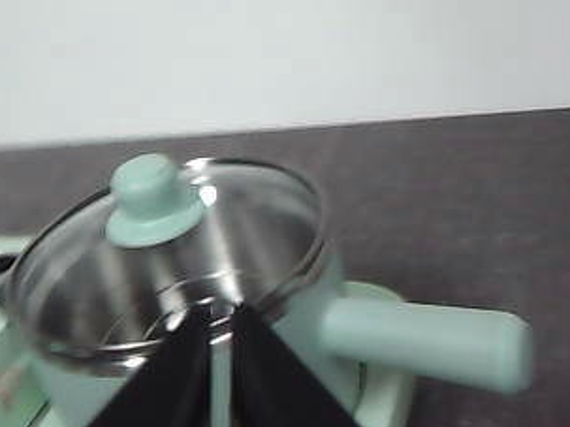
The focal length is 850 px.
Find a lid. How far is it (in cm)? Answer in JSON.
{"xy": [221, 236], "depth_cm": 44.6}
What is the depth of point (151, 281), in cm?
45.5
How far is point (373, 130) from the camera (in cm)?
78.6
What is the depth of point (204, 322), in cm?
11.6
